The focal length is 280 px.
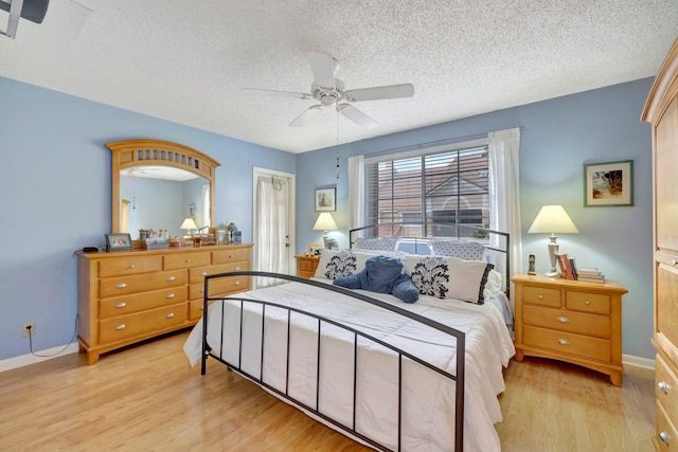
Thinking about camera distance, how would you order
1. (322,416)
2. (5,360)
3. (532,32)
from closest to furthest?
1. (322,416)
2. (532,32)
3. (5,360)

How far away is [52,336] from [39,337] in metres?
0.09

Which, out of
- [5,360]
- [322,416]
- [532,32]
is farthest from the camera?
[5,360]

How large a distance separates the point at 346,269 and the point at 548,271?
205 cm

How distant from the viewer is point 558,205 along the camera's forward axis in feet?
8.82

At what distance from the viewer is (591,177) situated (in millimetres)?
2660

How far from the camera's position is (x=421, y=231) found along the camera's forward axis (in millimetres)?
3730

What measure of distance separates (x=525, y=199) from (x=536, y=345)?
1.45 m

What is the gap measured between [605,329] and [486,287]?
90 centimetres

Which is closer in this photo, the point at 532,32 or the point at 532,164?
the point at 532,32

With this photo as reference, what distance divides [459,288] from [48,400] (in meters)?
3.19

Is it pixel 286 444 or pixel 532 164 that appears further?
pixel 532 164

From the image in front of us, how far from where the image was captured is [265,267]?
466cm

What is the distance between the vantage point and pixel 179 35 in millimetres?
1896

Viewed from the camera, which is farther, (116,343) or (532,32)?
(116,343)

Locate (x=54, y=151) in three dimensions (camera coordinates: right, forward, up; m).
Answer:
(-2.71, 2.70, 0.71)

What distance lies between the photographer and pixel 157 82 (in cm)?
251

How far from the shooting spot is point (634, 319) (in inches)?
99.0

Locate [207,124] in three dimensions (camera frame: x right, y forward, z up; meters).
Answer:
(-1.67, 3.59, 1.29)

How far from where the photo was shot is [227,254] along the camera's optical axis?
3629mm

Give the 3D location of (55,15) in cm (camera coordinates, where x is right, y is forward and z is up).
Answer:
(-173, 173, 128)

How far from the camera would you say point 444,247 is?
306cm

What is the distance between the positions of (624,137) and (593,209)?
2.20ft
